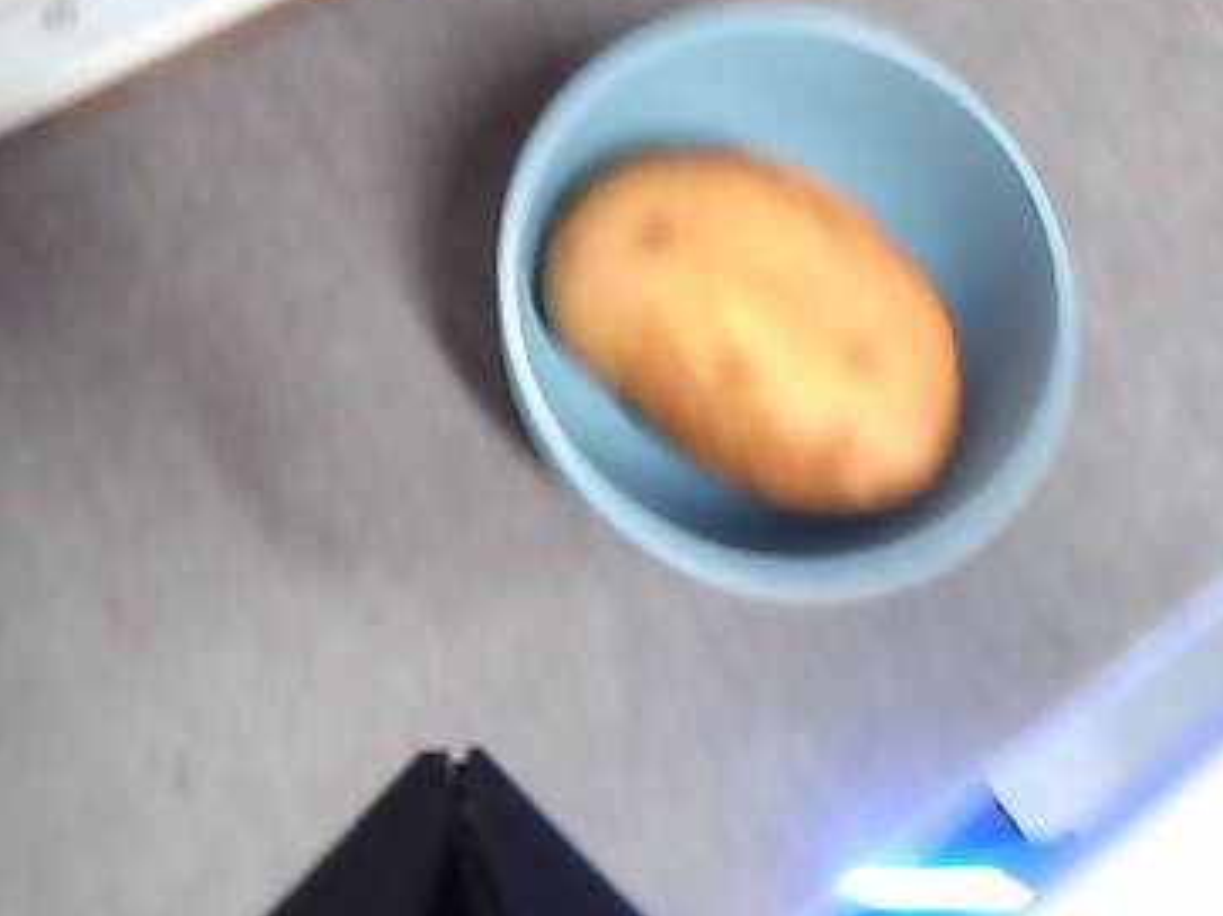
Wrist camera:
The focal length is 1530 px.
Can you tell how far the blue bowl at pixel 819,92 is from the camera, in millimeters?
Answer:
331 millimeters.
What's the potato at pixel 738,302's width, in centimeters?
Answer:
6.0 centimeters.
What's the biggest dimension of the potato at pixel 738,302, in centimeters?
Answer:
9.2 centimeters.
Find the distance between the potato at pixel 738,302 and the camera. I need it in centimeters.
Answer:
30.1 centimeters.
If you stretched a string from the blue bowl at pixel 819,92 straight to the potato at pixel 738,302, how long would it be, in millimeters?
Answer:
61 millimeters.
